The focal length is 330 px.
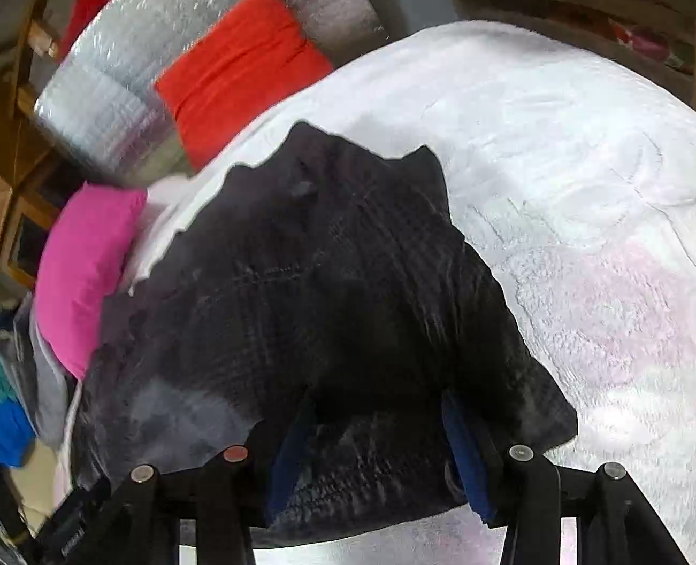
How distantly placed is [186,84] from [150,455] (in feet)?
2.793

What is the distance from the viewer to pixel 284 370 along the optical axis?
137 mm

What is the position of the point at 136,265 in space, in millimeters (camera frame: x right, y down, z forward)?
(-406, -39, 537)

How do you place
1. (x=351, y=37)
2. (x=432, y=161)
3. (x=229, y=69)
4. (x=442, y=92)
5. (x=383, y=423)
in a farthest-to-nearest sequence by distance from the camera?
(x=351, y=37), (x=229, y=69), (x=442, y=92), (x=432, y=161), (x=383, y=423)

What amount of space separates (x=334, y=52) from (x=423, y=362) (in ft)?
2.982

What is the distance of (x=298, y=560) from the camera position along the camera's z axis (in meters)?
0.131

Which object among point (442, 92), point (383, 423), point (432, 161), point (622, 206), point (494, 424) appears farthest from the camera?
point (442, 92)

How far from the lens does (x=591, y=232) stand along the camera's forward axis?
145mm

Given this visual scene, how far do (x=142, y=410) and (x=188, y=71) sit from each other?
84.3 centimetres

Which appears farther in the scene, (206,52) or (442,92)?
(206,52)

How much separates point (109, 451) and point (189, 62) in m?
0.874

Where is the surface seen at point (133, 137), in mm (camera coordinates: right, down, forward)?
(-680, -464, 799)

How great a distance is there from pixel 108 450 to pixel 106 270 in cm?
40.8

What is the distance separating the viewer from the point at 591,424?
0.102 meters

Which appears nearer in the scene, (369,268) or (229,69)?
(369,268)

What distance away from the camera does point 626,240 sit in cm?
13.0

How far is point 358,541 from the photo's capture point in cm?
12.5

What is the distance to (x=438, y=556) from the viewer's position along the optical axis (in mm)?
104

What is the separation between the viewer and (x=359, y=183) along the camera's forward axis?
0.590 ft

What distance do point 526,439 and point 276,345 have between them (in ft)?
0.366

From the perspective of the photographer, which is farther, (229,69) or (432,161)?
(229,69)

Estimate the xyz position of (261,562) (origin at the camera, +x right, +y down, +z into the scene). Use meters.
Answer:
(-0.057, 0.167, 0.140)

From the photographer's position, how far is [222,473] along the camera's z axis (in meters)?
0.067
